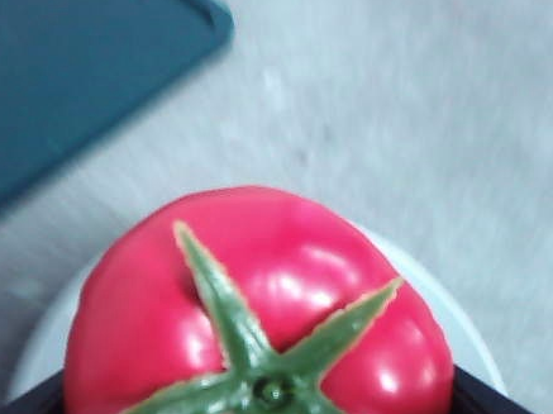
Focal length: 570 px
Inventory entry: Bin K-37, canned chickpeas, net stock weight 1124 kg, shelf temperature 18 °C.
<question>Looking at this photo, what's the depth of the tomato at pixel (257, 371) (millimetres)? Roughly is fine. Answer in a sentence.</question>
<answer>The tomato at pixel (257, 371) lies at roughly 98 millimetres from the camera.</answer>
<question>The point at (454, 215) and the point at (371, 380): which of them is farther from the lens? Answer in a sentence.</question>
<answer>When the point at (454, 215) and the point at (371, 380) are compared by camera distance, the farther is the point at (454, 215).</answer>
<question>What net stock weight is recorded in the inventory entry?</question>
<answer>The recorded net stock weight is 1124 kg.</answer>
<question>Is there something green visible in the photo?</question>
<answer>Yes, there is something green in the photo.</answer>
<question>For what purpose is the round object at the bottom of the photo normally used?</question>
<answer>It is normally used as food, either eaten raw or cooked in dishes.</answer>
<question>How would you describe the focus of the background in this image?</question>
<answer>Blurry and out of focus.</answer>
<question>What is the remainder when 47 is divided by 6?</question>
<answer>The remainder is 5.</answer>
<question>Is the point at (165, 291) at less than 200 millimetres from the camera?</question>
<answer>Yes.</answer>
<question>i need the depth for the point at (203, 86)
Use millimetres. Roughly is fine. Answer in a sentence.</question>
<answer>Measured from the camera, the point at (203, 86) is 317 millimetres away.</answer>
